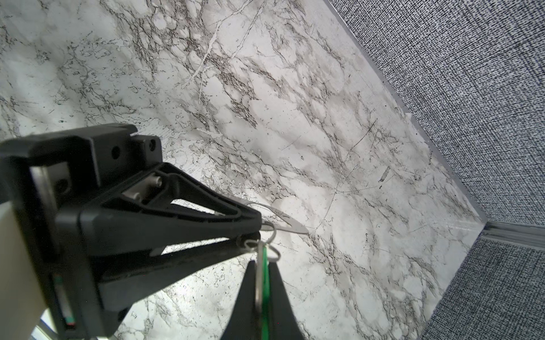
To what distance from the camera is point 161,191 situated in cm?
11.8

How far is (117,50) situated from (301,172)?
0.397 meters

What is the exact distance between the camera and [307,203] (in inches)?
15.32

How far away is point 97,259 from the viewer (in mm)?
81

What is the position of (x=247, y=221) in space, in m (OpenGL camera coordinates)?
(-0.009, -0.032, -0.109)

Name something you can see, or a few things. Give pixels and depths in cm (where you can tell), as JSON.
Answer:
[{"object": "keyring", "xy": [275, 233]}, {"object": "keys", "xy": [259, 280], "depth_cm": 7.7}]

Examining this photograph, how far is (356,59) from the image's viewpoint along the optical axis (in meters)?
0.452

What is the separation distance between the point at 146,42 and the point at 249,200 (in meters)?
0.332

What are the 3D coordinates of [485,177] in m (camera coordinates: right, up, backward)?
(0.543, -0.033, -0.466)

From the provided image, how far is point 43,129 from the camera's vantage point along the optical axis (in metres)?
0.302

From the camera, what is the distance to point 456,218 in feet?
1.552

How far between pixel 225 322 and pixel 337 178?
33.1 centimetres

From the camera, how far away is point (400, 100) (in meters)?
0.490

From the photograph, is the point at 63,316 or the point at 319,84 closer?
the point at 63,316

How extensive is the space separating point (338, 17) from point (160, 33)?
0.398 m

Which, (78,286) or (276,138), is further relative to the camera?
(276,138)

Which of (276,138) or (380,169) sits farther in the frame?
(380,169)

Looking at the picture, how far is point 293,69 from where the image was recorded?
16.24 inches
